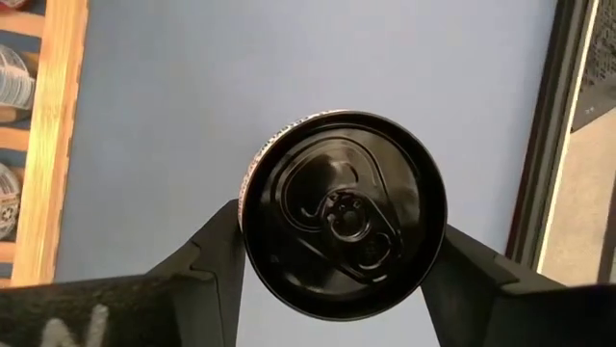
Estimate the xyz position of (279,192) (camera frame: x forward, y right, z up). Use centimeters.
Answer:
(9.1, -1.0, -0.5)

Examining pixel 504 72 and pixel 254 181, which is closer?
pixel 254 181

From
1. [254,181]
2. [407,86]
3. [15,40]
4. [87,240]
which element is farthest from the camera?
[407,86]

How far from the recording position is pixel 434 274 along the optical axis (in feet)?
0.293

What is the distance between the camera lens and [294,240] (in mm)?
91

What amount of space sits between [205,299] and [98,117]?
247mm

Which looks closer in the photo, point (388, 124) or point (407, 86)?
point (388, 124)

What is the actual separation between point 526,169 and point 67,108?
0.410 metres

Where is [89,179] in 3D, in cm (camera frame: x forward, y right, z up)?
(24.4, -17.7, -0.4)

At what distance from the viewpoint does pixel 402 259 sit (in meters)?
0.092

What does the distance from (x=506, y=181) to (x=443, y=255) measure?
11.28 inches

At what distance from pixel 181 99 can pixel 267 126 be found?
73mm

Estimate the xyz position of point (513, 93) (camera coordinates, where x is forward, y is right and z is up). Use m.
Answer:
(0.318, 0.206, 0.083)

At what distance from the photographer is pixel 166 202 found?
0.256 meters

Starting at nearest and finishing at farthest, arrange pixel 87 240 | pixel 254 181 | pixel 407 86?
pixel 254 181 → pixel 87 240 → pixel 407 86

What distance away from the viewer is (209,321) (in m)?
0.061

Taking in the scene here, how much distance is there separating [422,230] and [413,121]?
0.224 meters

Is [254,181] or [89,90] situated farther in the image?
[89,90]

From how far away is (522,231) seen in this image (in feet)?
1.039

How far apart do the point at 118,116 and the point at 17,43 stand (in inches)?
2.86

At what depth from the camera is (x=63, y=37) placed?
0.213 metres

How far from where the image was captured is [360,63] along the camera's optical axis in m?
0.284

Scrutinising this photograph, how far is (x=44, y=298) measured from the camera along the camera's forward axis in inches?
1.45
